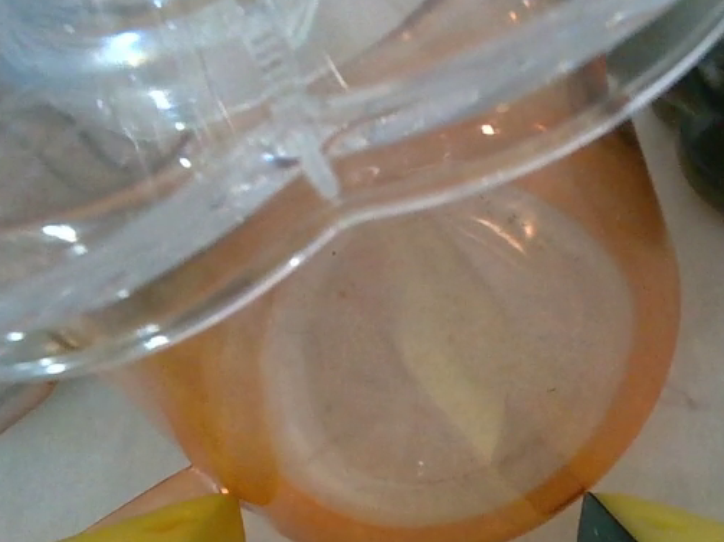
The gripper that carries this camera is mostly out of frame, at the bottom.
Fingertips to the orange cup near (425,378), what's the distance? The gap is 1.5 inches.
